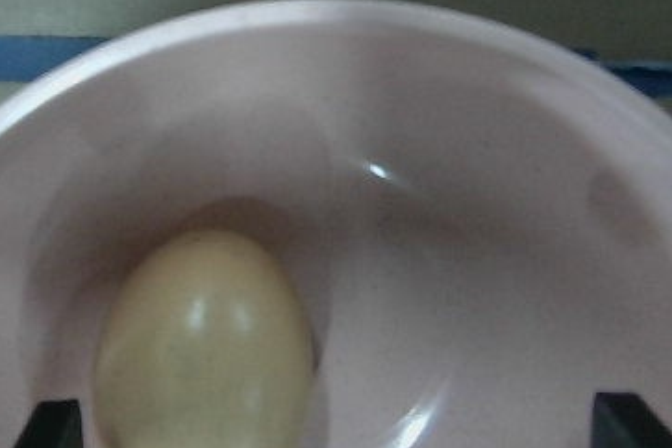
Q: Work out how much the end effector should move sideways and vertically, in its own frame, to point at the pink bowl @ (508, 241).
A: right 37 mm / up 30 mm
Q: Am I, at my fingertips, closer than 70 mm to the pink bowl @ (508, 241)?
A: yes
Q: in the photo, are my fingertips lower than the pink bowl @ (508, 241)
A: yes
